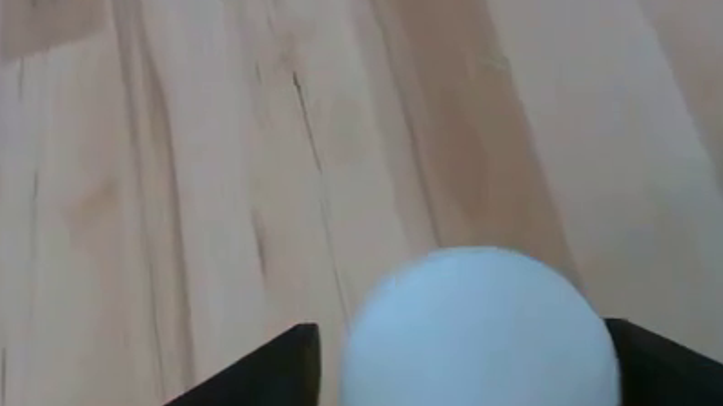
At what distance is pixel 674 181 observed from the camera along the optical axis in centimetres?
15.5

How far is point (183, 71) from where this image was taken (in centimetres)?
21.0

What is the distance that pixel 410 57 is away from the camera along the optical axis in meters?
0.190

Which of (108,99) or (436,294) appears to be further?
(108,99)

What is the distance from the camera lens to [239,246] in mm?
181

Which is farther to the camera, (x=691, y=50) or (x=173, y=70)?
(x=173, y=70)

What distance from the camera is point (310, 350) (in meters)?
0.097

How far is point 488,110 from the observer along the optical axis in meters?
0.176

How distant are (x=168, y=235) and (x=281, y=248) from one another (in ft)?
0.125

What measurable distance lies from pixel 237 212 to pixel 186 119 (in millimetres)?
40

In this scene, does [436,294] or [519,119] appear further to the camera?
[519,119]

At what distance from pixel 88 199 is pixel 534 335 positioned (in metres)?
0.164

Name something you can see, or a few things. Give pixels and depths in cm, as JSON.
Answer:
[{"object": "blurred white cap", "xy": [478, 388], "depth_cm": 8.4}]

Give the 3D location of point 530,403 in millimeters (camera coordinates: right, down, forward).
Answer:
(24, 29, 82)

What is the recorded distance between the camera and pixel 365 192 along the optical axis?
0.177m

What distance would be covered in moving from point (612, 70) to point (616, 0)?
0.080 feet

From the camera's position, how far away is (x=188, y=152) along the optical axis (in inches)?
7.77

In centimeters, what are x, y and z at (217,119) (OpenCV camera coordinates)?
(-4.7, -2.7, 19.9)
